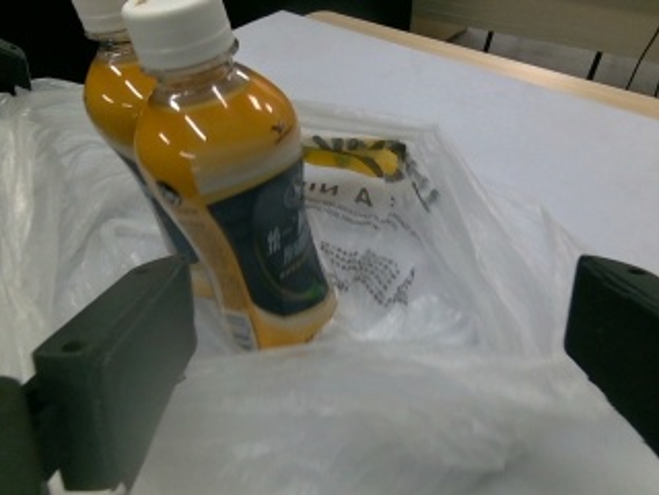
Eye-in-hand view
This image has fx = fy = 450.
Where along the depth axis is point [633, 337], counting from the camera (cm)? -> Point [633, 337] sits about 8 centimeters away.
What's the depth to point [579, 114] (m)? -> Depth: 0.35 meters.
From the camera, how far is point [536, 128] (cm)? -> 34 centimeters.
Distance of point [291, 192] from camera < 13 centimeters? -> no
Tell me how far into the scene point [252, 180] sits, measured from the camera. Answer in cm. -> I'd say 15 centimeters.
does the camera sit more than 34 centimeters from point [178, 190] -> no
